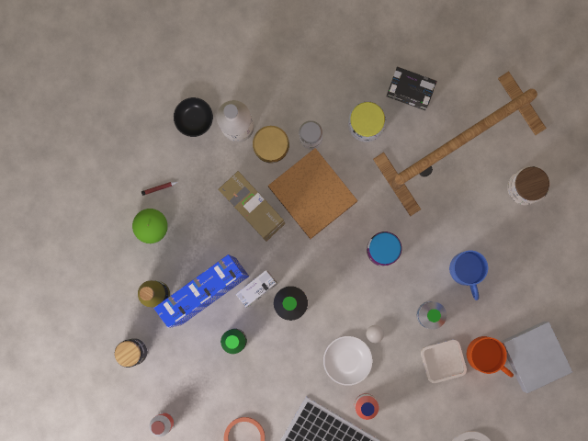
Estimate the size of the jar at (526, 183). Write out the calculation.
True size: about 7.8 cm
Edges: (520, 170), (536, 201)
Apparent size = sqrt((536 - 520)^2 + (201 - 170)^2) = 35 px
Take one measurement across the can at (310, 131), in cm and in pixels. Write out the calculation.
True size: about 6.4 cm
Edges: (310, 120), (310, 148)
Apparent size = 148 - 120 = 28 px
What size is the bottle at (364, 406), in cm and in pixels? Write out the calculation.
True size: about 5.2 cm
Edges: (355, 406), (378, 406)
Apparent size = 378 - 355 = 23 px
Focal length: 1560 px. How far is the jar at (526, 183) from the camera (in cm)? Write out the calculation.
Distance = focal length * true size / apparent size = 1560 * 7.8 / 35 = 347.7 cm
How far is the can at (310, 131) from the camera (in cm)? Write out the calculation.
Distance = focal length * true size / apparent size = 1560 * 6.4 / 28 = 356.6 cm
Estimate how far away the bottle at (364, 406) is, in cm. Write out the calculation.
Distance = focal length * true size / apparent size = 1560 * 5.2 / 23 = 352.7 cm
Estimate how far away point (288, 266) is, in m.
3.64
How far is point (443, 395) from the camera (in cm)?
362.1
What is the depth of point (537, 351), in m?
3.54
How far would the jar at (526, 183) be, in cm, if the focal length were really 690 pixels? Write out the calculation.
Distance = focal length * true size / apparent size = 690 * 7.8 / 35 = 153.8 cm
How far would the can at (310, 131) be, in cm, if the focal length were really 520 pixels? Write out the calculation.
Distance = focal length * true size / apparent size = 520 * 6.4 / 28 = 118.9 cm
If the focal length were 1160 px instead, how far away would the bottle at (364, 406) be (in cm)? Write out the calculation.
Distance = focal length * true size / apparent size = 1160 * 5.2 / 23 = 262.3 cm
